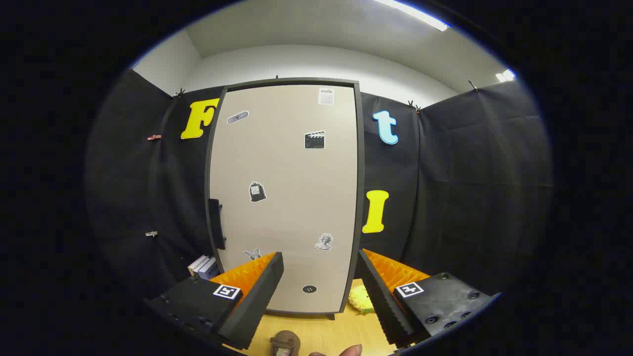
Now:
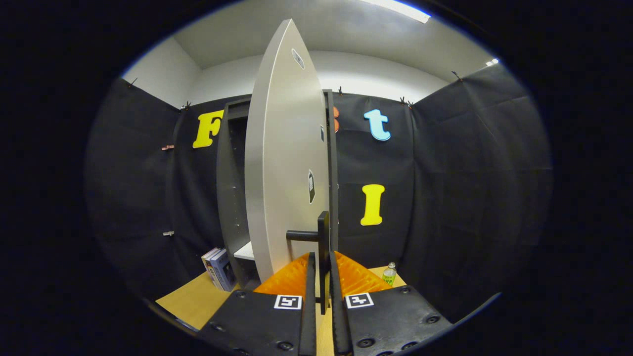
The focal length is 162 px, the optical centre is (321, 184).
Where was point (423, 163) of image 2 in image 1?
[427, 170]
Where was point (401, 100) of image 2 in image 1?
[409, 103]
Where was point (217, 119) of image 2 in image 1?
[211, 108]
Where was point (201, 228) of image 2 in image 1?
[186, 230]
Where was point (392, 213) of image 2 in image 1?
[393, 221]
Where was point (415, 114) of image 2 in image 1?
[422, 119]
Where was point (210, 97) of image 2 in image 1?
[206, 85]
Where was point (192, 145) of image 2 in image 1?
[180, 136]
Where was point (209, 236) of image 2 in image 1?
[195, 240]
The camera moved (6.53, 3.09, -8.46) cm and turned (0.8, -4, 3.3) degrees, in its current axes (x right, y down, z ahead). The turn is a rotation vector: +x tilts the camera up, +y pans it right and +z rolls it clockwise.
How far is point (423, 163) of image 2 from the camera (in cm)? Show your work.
In image 1: (427, 170)
Lens distortion: too large to triangulate
Depth by eye ≈ 94.9 cm
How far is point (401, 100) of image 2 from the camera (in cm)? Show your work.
In image 1: (409, 103)
Lens distortion: too large to triangulate
Depth by eye ≈ 100.1 cm
